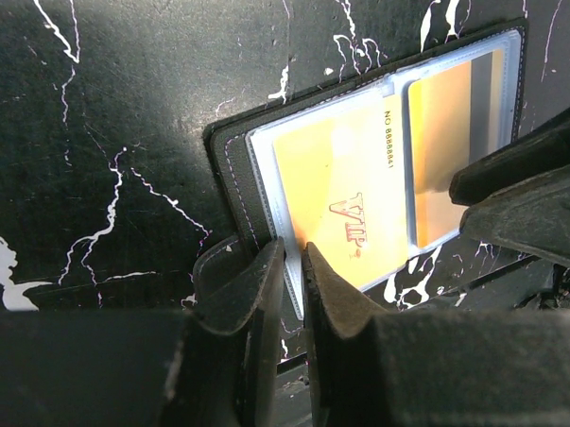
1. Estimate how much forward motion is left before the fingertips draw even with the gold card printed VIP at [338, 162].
Roughly 0.025 meters
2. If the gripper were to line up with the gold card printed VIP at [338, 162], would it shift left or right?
Right
